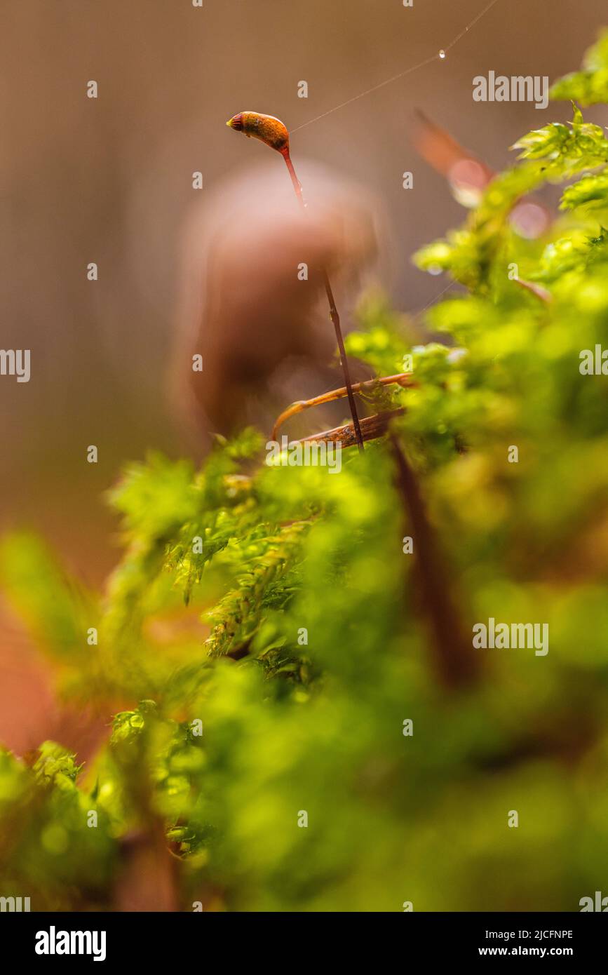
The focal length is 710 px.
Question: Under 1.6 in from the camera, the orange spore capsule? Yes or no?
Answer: yes

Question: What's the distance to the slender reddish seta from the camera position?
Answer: 1.2 in

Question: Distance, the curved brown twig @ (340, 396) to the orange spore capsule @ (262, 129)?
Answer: 0.5 in

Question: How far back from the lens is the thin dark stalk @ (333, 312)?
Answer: 1.1 in

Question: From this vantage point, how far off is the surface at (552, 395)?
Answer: 0.9 in

